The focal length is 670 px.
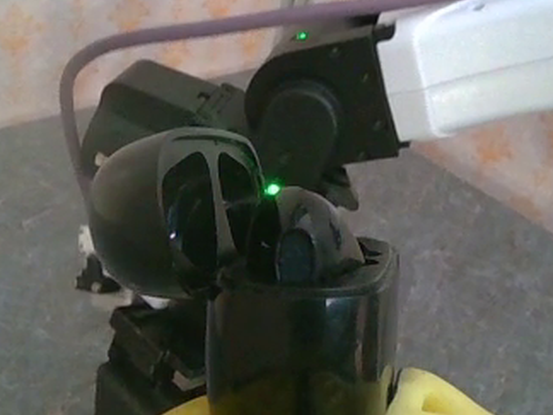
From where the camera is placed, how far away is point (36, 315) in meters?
0.513

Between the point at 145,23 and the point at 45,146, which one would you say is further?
the point at 145,23

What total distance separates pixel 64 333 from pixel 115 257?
459 mm

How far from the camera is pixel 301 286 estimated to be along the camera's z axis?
0.229 ft

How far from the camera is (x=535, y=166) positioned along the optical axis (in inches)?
31.86

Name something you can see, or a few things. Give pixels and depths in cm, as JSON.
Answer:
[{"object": "black earbud", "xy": [308, 250], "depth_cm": 7.2}, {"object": "glossy black charging case", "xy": [299, 378], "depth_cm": 6.7}]

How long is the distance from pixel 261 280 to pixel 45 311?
0.483 metres

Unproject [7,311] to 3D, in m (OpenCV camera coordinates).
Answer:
(-0.201, 0.077, 0.508)

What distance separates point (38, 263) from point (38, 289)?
0.029 m

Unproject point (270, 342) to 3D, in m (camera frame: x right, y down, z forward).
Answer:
(-0.001, 0.013, 0.067)

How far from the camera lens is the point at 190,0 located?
0.827 m

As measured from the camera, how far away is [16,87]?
711mm

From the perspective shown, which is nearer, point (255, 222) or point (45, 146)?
point (255, 222)

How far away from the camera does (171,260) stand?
70mm

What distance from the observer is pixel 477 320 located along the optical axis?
61.1 centimetres

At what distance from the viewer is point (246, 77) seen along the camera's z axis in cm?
92.8

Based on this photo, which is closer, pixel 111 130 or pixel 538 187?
pixel 111 130
